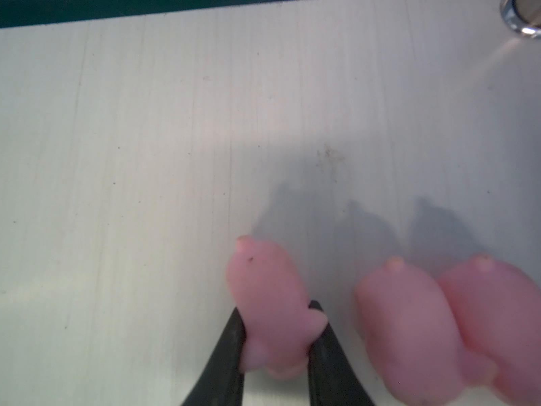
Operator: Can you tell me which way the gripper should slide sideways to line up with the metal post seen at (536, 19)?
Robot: right
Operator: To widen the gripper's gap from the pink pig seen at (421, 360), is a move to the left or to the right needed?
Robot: left
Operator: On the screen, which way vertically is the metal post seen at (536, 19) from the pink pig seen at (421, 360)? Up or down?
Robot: up
